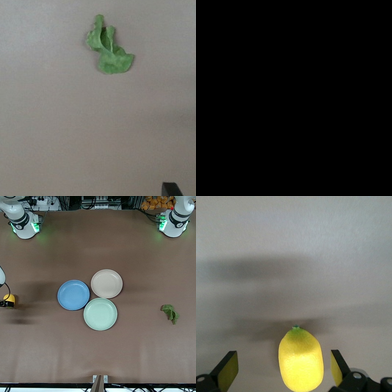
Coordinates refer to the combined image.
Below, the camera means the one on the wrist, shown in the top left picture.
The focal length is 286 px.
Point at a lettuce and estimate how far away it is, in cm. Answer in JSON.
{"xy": [108, 47], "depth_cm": 57.7}
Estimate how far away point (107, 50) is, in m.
0.57
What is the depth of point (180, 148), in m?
0.63
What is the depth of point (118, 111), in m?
0.62
